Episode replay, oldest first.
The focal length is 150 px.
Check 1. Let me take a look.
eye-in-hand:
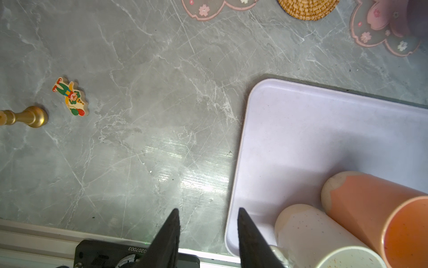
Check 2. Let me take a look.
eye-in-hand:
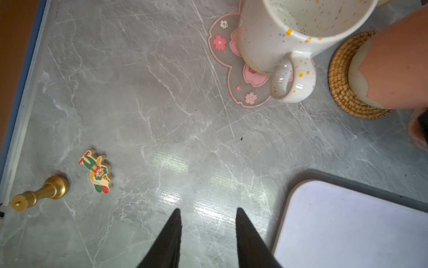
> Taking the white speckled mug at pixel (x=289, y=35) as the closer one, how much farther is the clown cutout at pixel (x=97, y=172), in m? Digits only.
0.091
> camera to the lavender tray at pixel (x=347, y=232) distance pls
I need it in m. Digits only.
0.210
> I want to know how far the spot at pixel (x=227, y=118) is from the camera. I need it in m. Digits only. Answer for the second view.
0.205
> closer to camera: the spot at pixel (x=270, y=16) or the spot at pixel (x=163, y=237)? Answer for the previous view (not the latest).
spot at pixel (x=163, y=237)
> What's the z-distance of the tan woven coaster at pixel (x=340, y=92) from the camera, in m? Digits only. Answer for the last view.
0.200
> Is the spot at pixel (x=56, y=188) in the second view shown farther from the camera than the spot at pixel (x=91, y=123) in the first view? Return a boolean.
False
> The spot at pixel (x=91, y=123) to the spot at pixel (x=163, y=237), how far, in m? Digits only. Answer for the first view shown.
0.230
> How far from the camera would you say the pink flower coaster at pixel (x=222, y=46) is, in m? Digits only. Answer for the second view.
0.199
